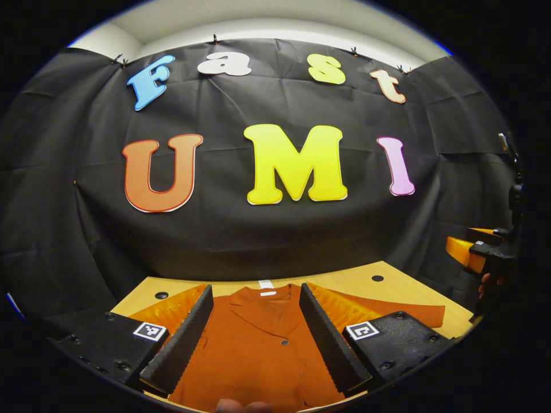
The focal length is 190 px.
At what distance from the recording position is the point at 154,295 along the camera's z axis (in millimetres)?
482

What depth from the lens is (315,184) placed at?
0.597 m

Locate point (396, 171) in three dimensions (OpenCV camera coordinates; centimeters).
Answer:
(51.9, -17.1, 64.7)

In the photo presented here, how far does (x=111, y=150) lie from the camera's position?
18.51 inches

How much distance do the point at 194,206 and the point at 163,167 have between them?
0.192 meters

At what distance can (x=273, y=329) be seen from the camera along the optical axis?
0.360m

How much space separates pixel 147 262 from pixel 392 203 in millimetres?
1049

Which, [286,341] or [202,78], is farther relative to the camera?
[202,78]

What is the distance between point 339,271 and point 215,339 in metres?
0.577

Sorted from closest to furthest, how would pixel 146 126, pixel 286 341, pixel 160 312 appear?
pixel 160 312
pixel 286 341
pixel 146 126

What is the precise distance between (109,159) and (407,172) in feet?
4.138

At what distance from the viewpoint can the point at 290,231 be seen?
0.601 metres

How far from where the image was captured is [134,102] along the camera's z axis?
0.477 meters

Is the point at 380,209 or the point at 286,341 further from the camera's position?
the point at 380,209

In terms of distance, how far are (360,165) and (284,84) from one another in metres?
0.460

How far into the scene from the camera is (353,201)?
625mm

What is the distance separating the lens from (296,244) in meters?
0.614

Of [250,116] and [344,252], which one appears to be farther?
[344,252]

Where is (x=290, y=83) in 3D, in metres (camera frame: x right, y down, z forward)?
(0.074, -0.551, 0.569)

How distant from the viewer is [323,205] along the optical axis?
0.609 m

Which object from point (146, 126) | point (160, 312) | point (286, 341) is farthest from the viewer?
point (146, 126)

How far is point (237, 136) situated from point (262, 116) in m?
0.121

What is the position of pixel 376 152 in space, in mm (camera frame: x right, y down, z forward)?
(413, -247, 631)
